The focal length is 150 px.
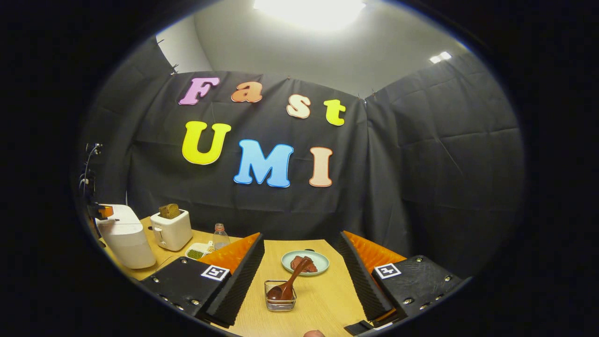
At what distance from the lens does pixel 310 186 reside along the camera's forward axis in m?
0.981

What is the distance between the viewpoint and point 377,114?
1.072 meters

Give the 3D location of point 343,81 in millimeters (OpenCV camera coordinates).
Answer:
(552, -1336, 1598)

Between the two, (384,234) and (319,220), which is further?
(319,220)

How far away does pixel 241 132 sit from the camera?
905mm

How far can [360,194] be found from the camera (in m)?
0.978

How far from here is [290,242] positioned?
0.737 metres

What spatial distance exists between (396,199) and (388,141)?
464mm

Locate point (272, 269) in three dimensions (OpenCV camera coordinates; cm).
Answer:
(-11.2, 42.8, 45.5)

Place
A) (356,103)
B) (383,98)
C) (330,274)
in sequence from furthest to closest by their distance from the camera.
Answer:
(356,103) > (383,98) > (330,274)

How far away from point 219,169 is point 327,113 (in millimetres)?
916

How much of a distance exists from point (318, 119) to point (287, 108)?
9.86 inches

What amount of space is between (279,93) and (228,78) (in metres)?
0.456

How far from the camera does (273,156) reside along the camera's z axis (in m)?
0.948

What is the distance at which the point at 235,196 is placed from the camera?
855mm

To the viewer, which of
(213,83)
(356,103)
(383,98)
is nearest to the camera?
(213,83)

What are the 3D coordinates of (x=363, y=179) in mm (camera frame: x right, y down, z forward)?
(435, 71, 1004)

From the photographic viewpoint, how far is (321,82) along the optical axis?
5.028 feet

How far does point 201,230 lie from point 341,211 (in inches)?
38.34

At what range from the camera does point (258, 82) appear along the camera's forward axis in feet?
3.146

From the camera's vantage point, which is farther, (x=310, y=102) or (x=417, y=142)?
(x=310, y=102)

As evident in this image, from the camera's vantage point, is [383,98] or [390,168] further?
[383,98]

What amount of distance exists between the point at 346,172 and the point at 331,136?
12.45 inches
